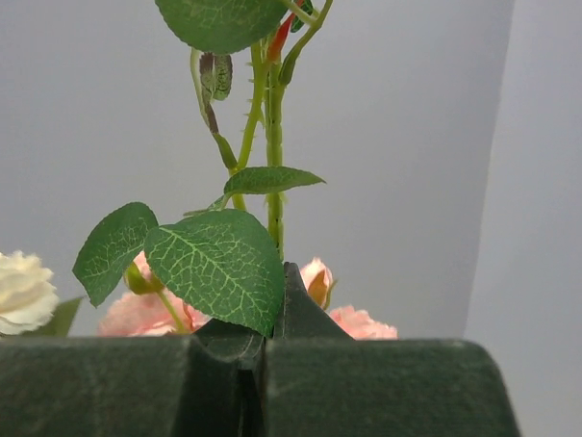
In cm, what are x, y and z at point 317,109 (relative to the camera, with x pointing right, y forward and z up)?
(3.4, 48.4, 13.9)

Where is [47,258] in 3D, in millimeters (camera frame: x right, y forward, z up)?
(-304, 469, -50)

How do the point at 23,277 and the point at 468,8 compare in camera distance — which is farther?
the point at 468,8

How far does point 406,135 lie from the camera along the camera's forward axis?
510 mm

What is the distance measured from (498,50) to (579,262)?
291mm

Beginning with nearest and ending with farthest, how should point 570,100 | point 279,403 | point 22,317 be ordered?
point 279,403
point 22,317
point 570,100

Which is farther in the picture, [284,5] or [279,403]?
[284,5]

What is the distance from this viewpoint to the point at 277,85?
0.414 ft

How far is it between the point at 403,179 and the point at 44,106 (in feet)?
1.493

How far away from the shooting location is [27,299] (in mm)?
173

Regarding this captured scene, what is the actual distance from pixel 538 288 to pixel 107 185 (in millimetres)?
551

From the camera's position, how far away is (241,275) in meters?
0.087

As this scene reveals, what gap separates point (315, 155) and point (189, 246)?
419mm

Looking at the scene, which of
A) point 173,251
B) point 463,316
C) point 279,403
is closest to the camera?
point 279,403

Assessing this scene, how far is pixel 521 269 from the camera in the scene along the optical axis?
1.612 feet

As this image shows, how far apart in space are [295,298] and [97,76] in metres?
0.443

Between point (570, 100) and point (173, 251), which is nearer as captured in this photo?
point (173, 251)

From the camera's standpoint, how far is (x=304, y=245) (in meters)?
0.524

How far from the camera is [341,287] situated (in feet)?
1.815

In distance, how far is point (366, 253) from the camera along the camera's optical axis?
544 mm

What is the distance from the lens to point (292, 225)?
51.4cm

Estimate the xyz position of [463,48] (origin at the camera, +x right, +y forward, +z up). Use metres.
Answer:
(0.227, 0.495, 0.224)
